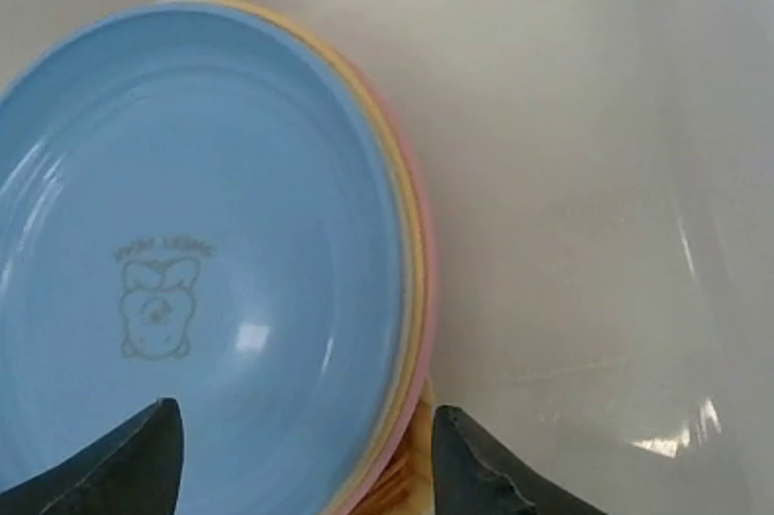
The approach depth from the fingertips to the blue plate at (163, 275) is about 11.0 cm.
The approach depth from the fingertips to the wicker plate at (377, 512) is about 2.7 cm.
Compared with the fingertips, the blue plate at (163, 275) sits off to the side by 5.7 cm to the left.
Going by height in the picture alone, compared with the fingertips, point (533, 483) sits lower.
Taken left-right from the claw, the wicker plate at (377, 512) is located 1.8 cm to the right.
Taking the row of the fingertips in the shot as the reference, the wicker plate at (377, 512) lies below it.
